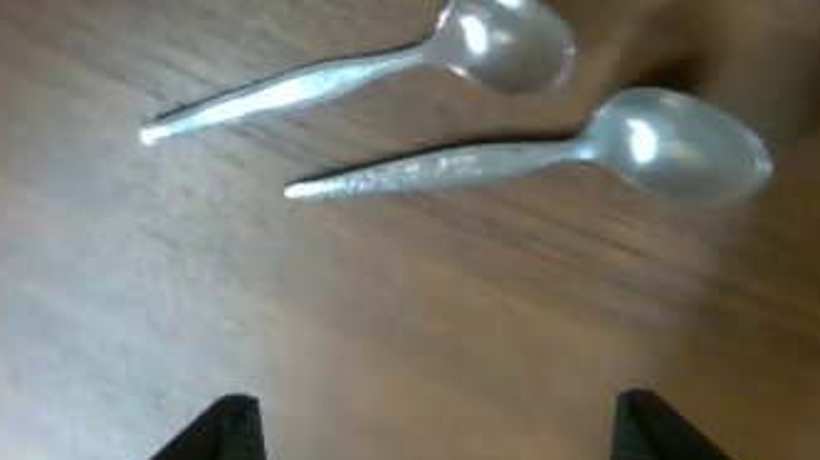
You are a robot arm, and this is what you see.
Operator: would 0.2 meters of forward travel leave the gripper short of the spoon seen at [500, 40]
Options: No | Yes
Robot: No
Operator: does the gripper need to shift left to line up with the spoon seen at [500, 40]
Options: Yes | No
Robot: No
